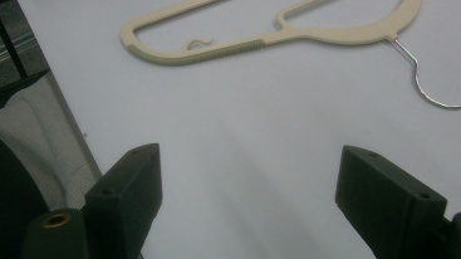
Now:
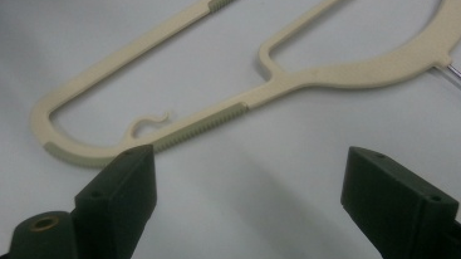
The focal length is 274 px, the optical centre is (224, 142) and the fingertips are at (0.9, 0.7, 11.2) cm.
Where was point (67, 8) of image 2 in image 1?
out of view
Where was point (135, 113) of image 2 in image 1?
[191, 36]
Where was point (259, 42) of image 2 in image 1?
[278, 9]
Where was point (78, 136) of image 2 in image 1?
[151, 44]
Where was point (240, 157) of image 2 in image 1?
[253, 80]
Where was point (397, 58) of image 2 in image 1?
[364, 30]
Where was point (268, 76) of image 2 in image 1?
[280, 28]
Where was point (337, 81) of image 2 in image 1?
[323, 36]
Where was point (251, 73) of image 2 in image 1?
[270, 27]
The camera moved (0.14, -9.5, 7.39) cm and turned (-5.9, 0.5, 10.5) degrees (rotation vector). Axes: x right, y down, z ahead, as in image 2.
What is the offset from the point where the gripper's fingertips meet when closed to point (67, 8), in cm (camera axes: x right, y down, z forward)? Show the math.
Match in image 1: out of view, so can't triangulate
Depth by eye ≈ 19.6 cm
Right of the camera ≈ -11.4 cm
Down from the camera ≈ -9.7 cm
From the fingertips = (right, down, depth) - fingertips = (-11.4, -9.7, 19.6) - (0.9, 0.7, 11.2) = (-12.3, -10.4, 8.4) cm
Would the fingertips close on that exact spot? no
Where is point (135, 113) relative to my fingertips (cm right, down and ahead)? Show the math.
Match in image 1: (191, 36)
Lens distortion: small
Without the rotation = (191, 36) rotated by (5.9, -0.5, -10.5) degrees = (165, 11)
Disparity in y = 11 - 113 = -102 px
Pixels from centre = 11 - 142 = -131 px
Depth = (focal length * move down - pixels from centre * move ahead) / disparity = (274 * (-9.5) - (-131) * 7.39) / (-102) = (-2603 - (-968.09)) / (-102) = -1634.91 / (-102) = 16.0 cm
Right of the camera = (x - centre x) * depth / focal length = (135 - 224) * 16.0 / 274 = -5.2 cm
Down from the camera = (y - centre y) * depth / focal length = (113 - 142) * 16.0 / 274 = -1.7 cm
From the fingertips = (right, down, depth) - fingertips = (-5.2, -1.7, 16.0) - (0.9, 0.7, 11.2) = (-6.1, -2.4, 4.8) cm
Would the fingertips close on that exact spot? no
